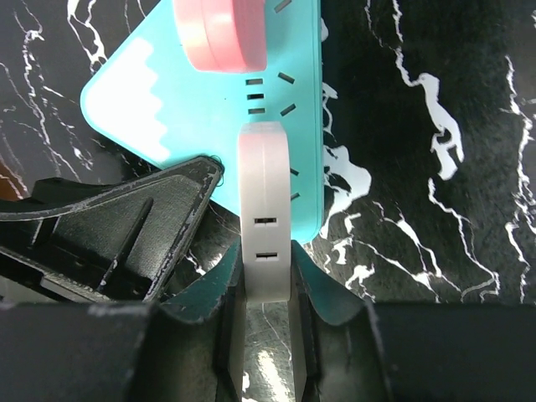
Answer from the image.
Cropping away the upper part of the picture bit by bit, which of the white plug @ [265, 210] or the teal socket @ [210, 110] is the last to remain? the white plug
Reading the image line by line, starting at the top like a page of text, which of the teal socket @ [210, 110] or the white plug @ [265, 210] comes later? the white plug
